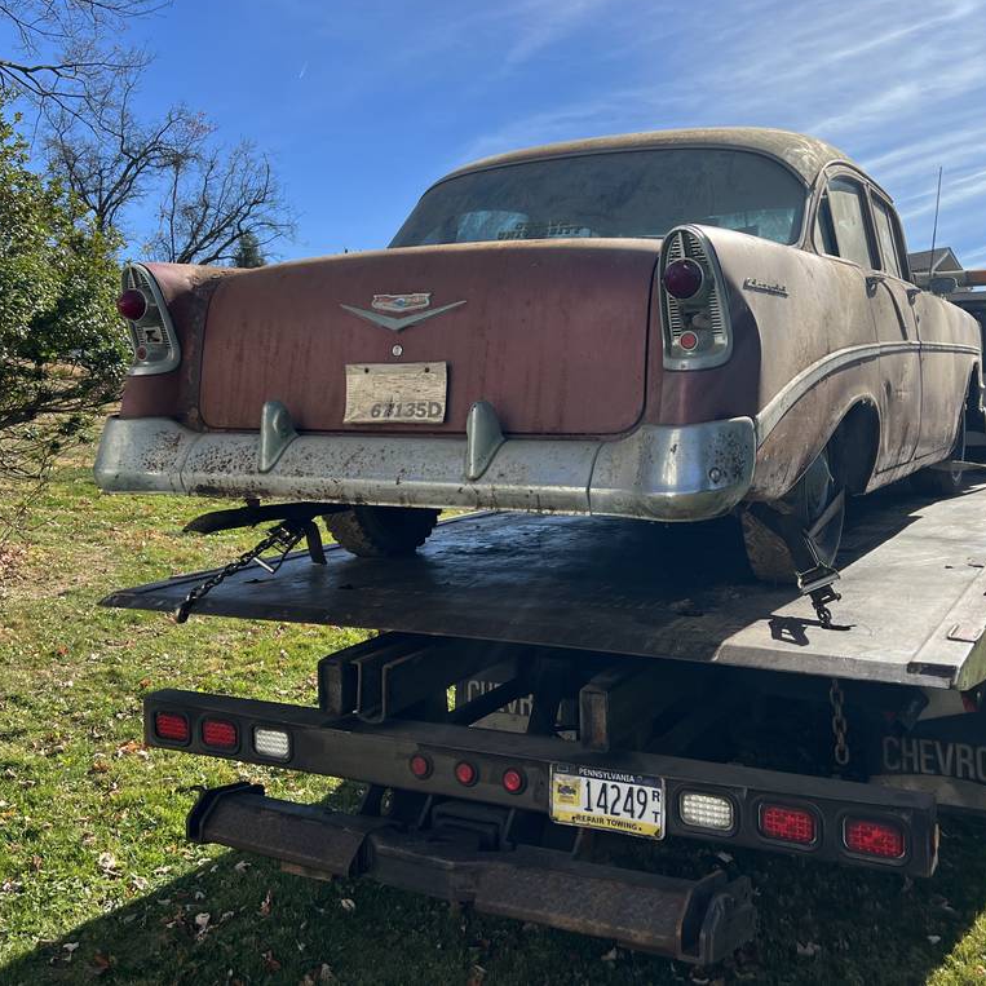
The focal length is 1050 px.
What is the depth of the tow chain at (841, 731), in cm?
290.4
